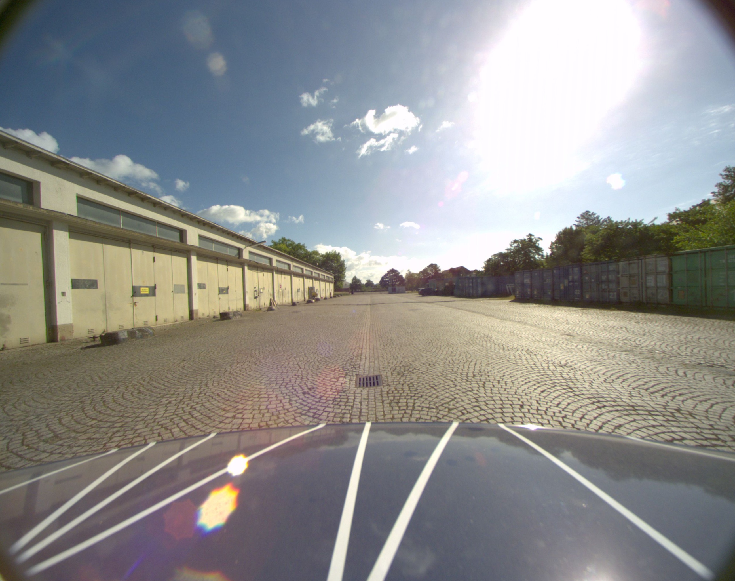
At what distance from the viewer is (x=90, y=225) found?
28.5ft

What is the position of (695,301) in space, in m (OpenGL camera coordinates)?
(14.06, -0.37, -11.12)

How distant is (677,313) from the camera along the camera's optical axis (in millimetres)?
10836

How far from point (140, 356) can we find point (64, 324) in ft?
13.2

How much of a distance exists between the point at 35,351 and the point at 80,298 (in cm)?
194

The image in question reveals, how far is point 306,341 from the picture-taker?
8.43 meters

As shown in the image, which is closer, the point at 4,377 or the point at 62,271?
the point at 4,377

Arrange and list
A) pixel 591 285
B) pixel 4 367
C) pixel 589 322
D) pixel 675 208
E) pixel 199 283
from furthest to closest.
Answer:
pixel 675 208 → pixel 591 285 → pixel 199 283 → pixel 589 322 → pixel 4 367

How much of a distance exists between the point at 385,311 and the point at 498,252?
2307 inches

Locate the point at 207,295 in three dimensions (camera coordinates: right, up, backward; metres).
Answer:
(-9.61, -0.13, -15.32)

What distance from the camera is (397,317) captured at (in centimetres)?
1447

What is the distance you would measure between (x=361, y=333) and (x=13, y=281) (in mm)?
10057

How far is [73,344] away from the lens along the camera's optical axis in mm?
8328

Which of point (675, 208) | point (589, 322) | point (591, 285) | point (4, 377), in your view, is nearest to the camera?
point (4, 377)

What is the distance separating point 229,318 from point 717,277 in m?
21.5

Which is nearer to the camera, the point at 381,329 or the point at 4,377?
the point at 4,377

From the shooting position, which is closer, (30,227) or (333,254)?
(30,227)

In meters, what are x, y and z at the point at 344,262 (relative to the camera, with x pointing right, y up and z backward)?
(-6.95, 8.56, -71.88)

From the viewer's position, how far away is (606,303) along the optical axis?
15280mm

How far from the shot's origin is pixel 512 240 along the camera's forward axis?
64.3 meters

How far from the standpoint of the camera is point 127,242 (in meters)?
10.4

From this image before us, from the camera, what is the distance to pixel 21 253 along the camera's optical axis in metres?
7.24

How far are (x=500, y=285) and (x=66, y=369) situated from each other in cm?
3454
